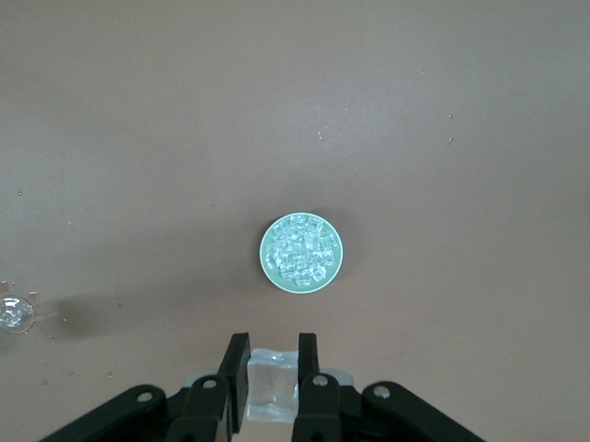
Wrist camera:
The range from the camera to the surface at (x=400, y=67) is 23 inches.
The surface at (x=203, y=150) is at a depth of 24 inches.
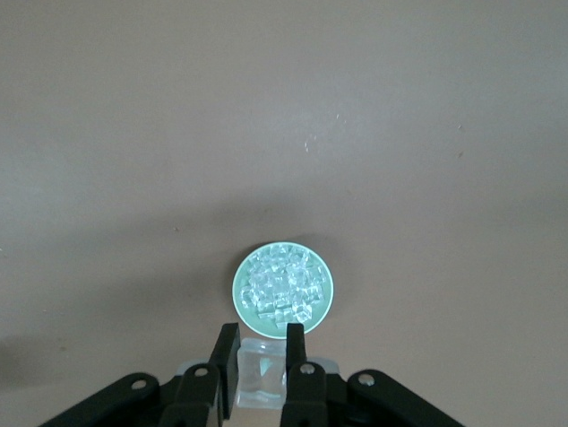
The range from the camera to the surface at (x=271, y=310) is 19 inches.
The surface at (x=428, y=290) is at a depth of 21 inches.
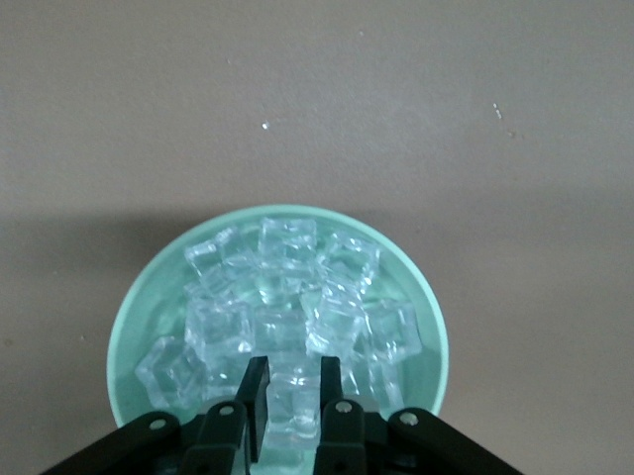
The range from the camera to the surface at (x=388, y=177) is 8 inches.
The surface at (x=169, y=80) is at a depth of 7 inches.
